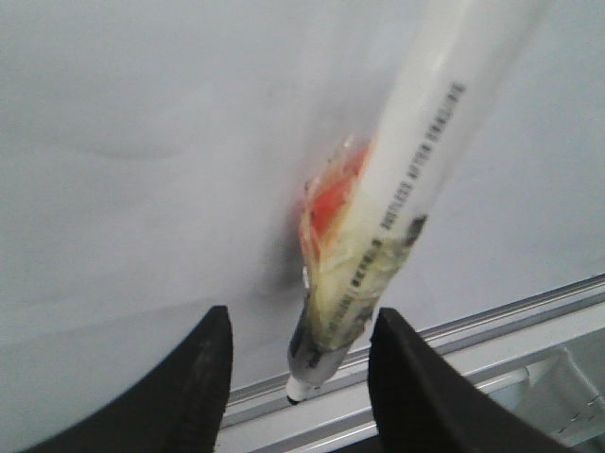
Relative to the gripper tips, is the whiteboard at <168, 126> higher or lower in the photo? Higher.
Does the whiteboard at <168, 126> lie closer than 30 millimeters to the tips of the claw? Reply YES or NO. NO.
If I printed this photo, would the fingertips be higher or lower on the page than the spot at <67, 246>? Lower.
